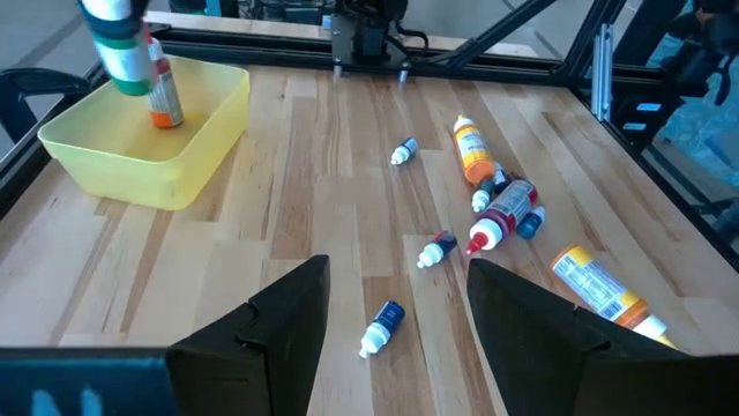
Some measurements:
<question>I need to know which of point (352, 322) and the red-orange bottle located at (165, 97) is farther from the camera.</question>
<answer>The red-orange bottle located at (165, 97).</answer>
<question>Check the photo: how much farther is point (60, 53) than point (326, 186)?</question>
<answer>Around 1762 millimetres.</answer>
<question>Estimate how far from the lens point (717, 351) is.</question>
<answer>Around 327 millimetres.</answer>
